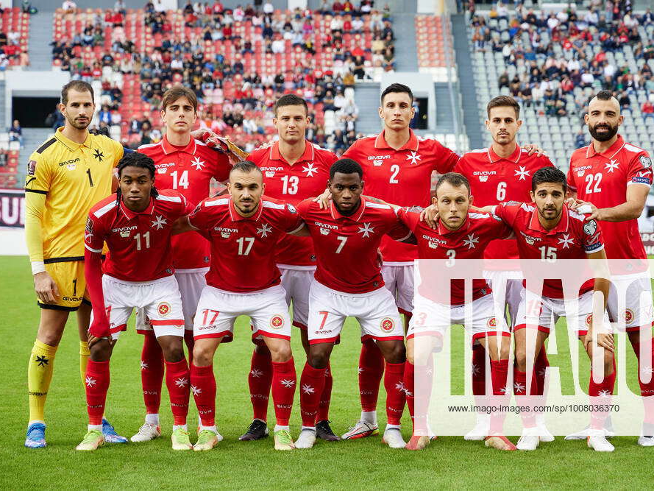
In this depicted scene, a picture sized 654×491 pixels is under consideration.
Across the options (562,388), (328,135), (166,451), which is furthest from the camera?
(328,135)

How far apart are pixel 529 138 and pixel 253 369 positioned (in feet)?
78.9

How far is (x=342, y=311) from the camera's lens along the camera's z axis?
5.50 meters

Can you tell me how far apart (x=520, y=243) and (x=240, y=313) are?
2.05m

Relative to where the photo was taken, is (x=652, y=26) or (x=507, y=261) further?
(x=652, y=26)

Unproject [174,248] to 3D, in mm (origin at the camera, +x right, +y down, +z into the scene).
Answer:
(-1161, 22, 5935)

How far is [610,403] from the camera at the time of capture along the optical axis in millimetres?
5687

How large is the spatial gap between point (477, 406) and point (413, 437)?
67cm

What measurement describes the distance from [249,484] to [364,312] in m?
1.51

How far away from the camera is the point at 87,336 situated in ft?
19.3

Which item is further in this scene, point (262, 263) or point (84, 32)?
point (84, 32)

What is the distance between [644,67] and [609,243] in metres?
27.9

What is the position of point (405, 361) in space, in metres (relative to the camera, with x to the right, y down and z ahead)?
(0.56, 0.83, 5.52)

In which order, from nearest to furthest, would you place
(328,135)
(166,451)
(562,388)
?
(166,451) < (562,388) < (328,135)

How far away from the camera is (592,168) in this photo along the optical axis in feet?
18.6

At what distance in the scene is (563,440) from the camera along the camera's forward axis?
18.0ft

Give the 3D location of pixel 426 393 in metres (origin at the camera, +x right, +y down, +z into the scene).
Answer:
(0.70, 1.04, 5.44)

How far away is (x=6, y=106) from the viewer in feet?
96.8

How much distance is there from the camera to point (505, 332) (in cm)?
556

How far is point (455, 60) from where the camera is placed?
31724mm

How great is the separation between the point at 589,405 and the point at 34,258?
4.11m

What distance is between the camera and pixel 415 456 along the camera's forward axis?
16.8ft

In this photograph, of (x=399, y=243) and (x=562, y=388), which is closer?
(x=399, y=243)
